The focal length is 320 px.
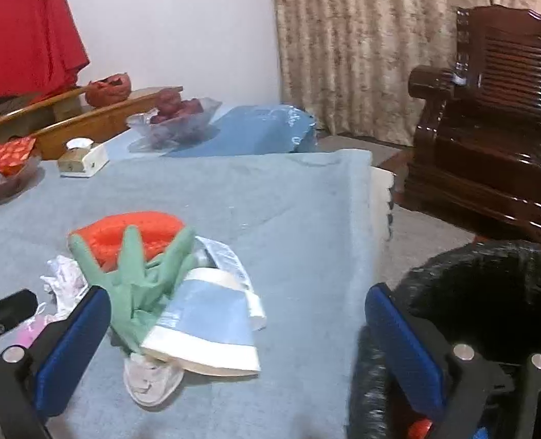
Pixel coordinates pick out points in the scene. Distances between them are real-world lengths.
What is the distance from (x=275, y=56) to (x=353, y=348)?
8.805 feet

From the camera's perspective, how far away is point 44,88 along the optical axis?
1.04m

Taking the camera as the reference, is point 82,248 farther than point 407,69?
No

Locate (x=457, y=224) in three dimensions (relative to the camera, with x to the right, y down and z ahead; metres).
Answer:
(0.822, 0.034, 1.208)

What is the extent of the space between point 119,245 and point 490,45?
6.195 ft

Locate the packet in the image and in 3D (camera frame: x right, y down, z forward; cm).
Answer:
(206, 329), at (-4.4, 8.0, 21.4)

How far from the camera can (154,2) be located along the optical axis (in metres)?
1.54

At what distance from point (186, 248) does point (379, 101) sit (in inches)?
85.84

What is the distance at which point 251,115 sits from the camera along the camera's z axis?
3.301 feet

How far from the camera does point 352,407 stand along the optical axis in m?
0.18

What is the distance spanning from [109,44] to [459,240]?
6.686 feet

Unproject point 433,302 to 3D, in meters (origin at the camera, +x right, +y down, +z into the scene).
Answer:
(0.154, 0.079, 0.263)

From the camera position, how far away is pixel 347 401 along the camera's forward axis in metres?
0.19

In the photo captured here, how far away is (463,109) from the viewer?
4.610ft

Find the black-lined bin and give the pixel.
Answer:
(520, 299)

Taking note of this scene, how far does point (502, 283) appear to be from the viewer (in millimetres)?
275

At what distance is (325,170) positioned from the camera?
0.51m

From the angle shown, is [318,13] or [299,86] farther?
[299,86]

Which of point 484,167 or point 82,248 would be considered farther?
point 484,167
